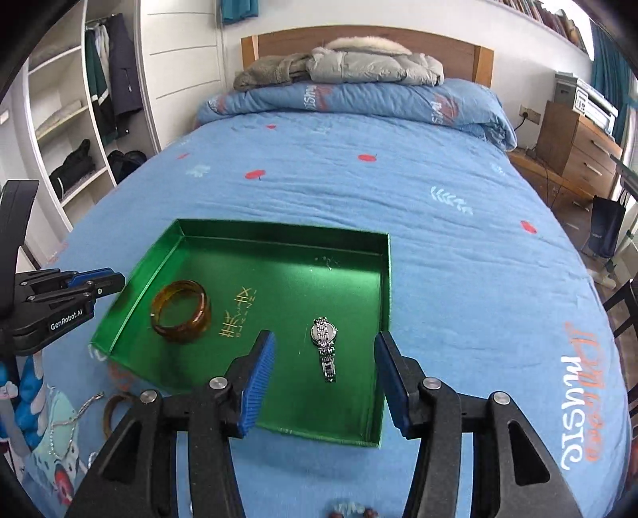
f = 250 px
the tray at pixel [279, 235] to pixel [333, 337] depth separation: 9.0 cm
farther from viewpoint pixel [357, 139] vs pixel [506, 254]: pixel [357, 139]
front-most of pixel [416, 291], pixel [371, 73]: pixel [416, 291]
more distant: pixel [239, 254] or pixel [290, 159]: pixel [290, 159]
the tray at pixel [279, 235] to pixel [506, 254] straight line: 33.8 cm
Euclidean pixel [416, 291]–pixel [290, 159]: 42.2 cm
